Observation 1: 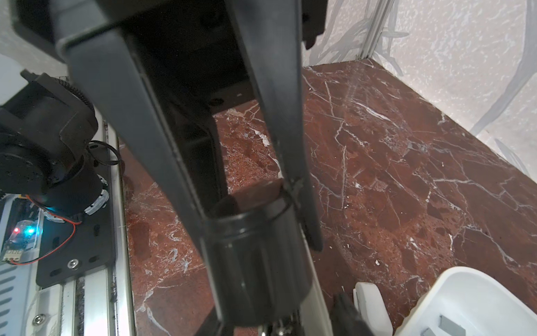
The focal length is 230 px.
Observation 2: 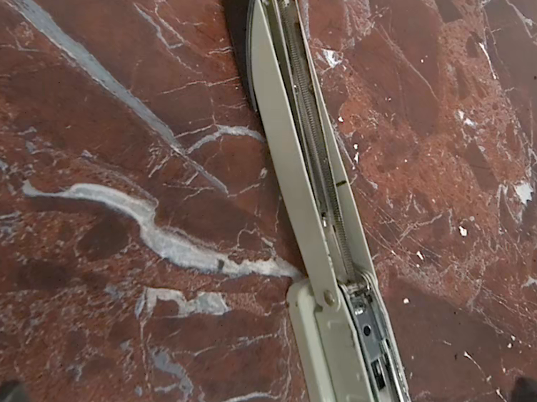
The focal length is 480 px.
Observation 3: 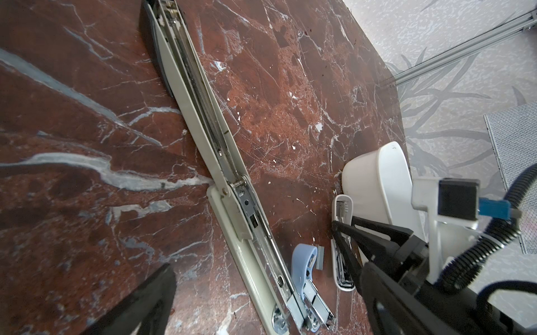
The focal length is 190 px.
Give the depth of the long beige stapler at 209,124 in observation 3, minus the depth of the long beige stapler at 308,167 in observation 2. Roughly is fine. -2 inches.
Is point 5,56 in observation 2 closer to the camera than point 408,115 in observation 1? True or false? True.
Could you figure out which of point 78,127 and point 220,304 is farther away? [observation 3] Point 220,304.
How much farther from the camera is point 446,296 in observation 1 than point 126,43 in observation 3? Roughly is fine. 5 inches.
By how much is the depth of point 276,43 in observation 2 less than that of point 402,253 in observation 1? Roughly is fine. 5 inches.
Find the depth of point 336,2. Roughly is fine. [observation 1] 25 inches.
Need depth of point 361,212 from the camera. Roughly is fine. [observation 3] 11 inches.
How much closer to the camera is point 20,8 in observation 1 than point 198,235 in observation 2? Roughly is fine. 5 inches.
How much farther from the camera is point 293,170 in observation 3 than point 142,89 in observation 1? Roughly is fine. 7 inches.
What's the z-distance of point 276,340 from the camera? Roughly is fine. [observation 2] 8 inches.
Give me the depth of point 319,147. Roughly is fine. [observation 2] 8 inches.
